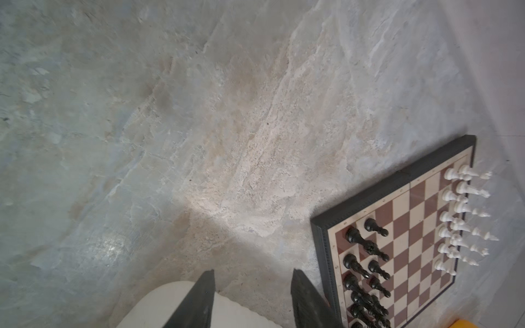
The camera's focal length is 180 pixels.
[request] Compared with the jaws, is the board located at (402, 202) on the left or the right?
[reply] To grasp the board, the jaws have to slide right.
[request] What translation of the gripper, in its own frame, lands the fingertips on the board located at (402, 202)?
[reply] The TCP reaches the board located at (402, 202) after a tool-frame translation of 20.4 cm to the right, 5.4 cm down and 14.2 cm forward.
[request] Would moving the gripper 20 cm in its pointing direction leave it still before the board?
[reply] Nope
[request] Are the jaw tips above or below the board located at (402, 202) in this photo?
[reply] The jaw tips appear below the board located at (402, 202) in the photo.
